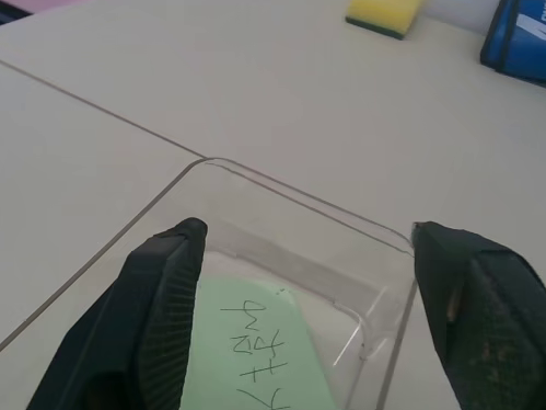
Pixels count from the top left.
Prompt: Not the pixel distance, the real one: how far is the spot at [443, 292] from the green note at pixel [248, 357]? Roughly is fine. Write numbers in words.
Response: one hundred thirty-three millimetres

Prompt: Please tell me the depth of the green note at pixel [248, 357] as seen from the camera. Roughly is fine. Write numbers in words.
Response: one hundred ninety-six millimetres

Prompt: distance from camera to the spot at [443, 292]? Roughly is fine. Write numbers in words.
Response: eighty-two millimetres

